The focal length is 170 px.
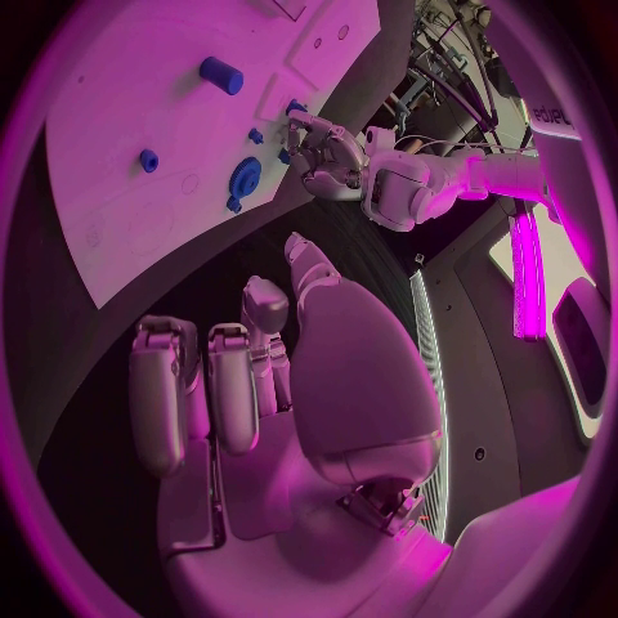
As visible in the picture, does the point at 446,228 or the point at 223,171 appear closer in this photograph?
the point at 223,171

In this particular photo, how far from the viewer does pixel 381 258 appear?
1.907 m

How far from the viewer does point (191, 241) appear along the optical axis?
246mm

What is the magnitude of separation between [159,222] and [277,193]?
1.051 feet

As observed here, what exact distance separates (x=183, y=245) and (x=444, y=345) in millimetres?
1925

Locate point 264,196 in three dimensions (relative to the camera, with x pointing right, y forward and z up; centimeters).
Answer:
(-8.9, 35.2, 20.3)

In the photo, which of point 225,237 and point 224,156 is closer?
point 224,156

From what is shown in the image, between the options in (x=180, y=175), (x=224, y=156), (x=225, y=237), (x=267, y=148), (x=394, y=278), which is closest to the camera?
(x=180, y=175)

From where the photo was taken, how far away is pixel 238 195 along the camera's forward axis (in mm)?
242

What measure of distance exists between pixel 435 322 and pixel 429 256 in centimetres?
108.9

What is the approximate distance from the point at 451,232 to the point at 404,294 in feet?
3.974

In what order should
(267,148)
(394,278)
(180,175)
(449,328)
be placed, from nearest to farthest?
(180,175), (267,148), (449,328), (394,278)

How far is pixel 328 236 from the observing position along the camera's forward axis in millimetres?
1270

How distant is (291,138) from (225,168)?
11.3 cm

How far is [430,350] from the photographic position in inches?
56.23

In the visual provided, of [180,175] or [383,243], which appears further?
[383,243]

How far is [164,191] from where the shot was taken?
0.131 meters

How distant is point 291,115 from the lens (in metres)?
0.189

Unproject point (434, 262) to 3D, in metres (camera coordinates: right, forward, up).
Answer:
(1.947, 2.122, 0.564)

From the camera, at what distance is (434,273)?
2.001m

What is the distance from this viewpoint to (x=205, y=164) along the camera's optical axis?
0.158m

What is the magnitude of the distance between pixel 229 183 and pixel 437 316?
6.953 feet

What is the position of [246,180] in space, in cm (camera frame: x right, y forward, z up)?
(-8.7, 22.6, 15.5)
